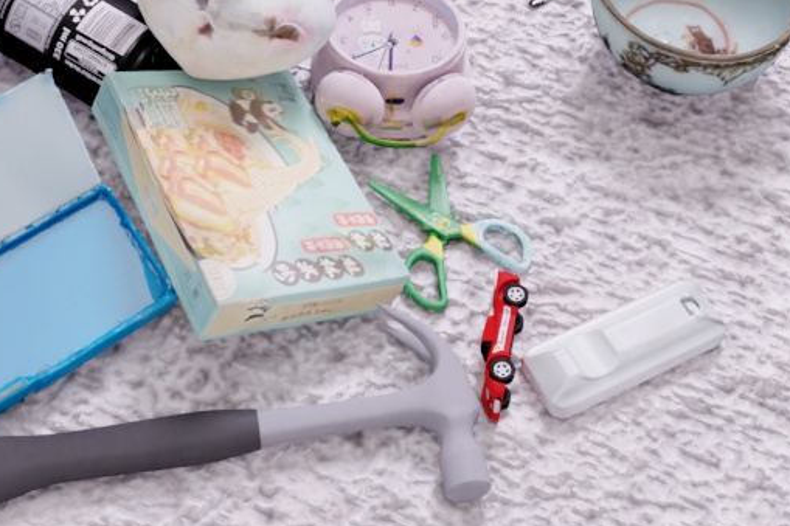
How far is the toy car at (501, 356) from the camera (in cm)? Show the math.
Opposite edges: (513, 272), (488, 420)
Actual size ≈ 9.3 cm
Size in pixels = √((513 - 488)² + (420 - 272)²) = 150 px
Focal length ≈ 1420 px
Distance from the camera = focal length · actual size / size in pixels = 1420 · 9.3 / 150 = 88.0 cm
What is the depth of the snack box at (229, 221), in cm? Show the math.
Opposite edges: (177, 71), (295, 326)
Actual size ≈ 18.1 cm
Size in pixels = √((295 - 177)² + (326 - 71)²) = 281 px
Distance from the camera = focal length · actual size / size in pixels = 1420 · 18.1 / 281 = 91.5 cm
